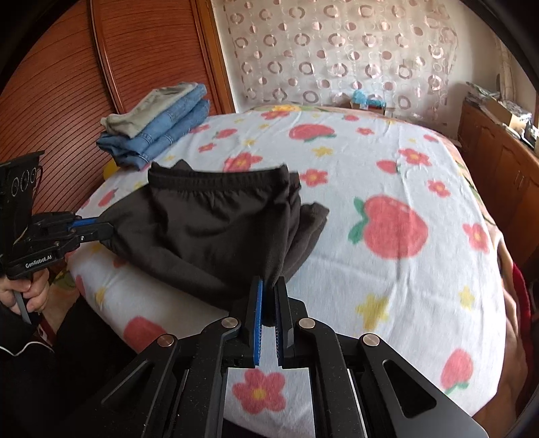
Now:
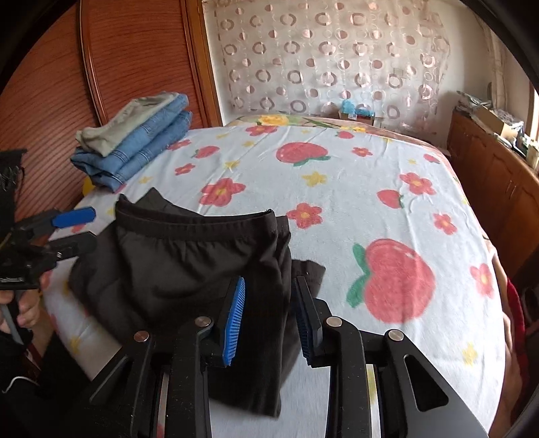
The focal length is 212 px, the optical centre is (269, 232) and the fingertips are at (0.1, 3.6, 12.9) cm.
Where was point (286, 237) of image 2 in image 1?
[297, 188]
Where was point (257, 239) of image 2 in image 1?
[273, 187]
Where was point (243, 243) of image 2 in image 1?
[261, 190]
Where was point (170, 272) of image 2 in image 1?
[201, 215]
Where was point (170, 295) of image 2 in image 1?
[200, 233]
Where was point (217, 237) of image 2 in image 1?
[241, 186]
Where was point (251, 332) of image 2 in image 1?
[266, 260]
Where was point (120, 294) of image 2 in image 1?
[155, 238]
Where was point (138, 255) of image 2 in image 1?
[171, 205]
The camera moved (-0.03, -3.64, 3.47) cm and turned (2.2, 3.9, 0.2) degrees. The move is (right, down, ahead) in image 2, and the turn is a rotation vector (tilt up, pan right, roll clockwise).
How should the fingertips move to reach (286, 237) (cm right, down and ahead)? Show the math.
Match in image 1: (297, 188)
Lens distortion: small
Corrected for the turn = (297, 188) rotated by (-2.2, -3.9, -0.2) degrees = (282, 197)
Shift in y = 197 − 237 = -40 px
Pixels from centre = 197 − 232 = -35 px
Depth = (focal length × move down − pixels from centre × move ahead) / shift = (212 × (-3.64) − (-35) × 3.47) / (-40) = (-771.68 − (-121.45)) / (-40) = -650.23 / (-40) = 16.3 cm
Right of the camera = (x − centre x) × depth / focal length = (286 − 269) × 16.3 / 212 = 1.3 cm
Down from the camera = (y − centre y) × depth / focal length = (237 − 232) × 16.3 / 212 = 0.4 cm
From the fingertips = (right, down, depth) − fingertips = (1.3, 0.4, 16.3) − (0.1, 3.6, 12.9) = (1.2, -3.2, 3.4) cm
Would closing now pinch that exact spot? no
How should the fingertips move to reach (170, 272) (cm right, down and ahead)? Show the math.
Match in image 1: (201, 215)
Lens distortion: too large to triangulate
Depth by eye ≈ 15.4 cm
Right of the camera ≈ -7.9 cm
Down from the camera ≈ 3.1 cm
From the fingertips = (right, down, depth) − fingertips = (-7.9, 3.1, 15.4) − (0.1, 3.6, 12.9) = (-8.0, -0.5, 2.5) cm
Would closing now pinch that exact spot? no
